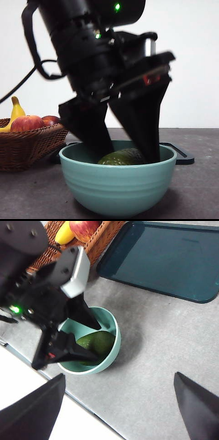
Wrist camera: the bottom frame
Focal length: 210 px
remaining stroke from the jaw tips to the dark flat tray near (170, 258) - 0.32 m
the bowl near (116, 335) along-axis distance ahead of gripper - 0.19 m
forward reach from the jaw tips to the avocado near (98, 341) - 0.20 m
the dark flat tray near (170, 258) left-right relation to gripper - right
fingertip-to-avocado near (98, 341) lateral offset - 0.03 m left
